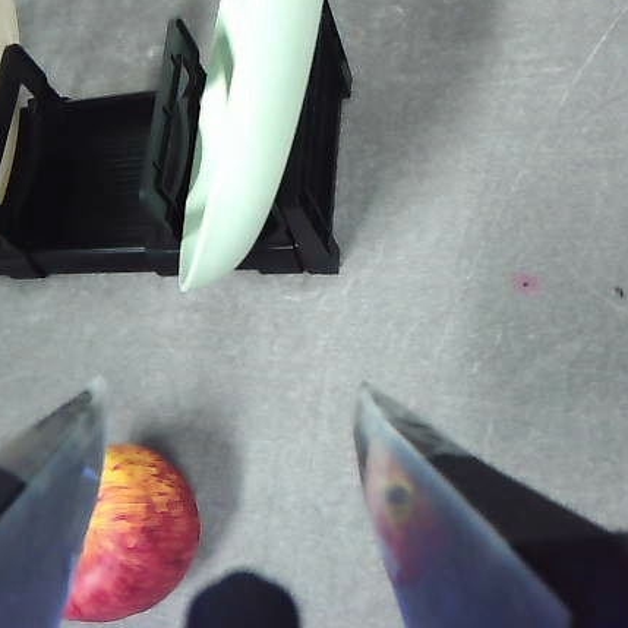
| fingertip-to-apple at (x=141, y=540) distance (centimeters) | 15 |
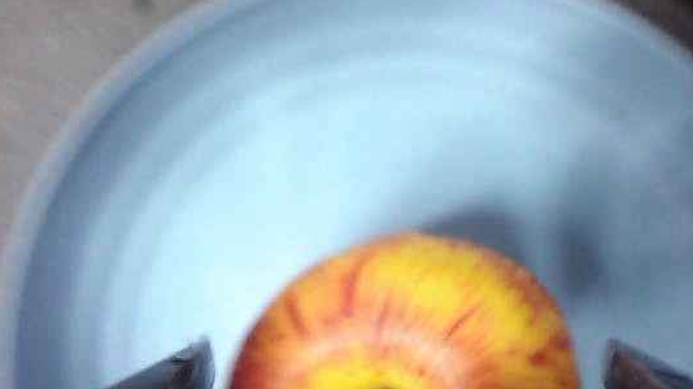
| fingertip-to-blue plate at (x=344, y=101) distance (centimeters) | 7 |
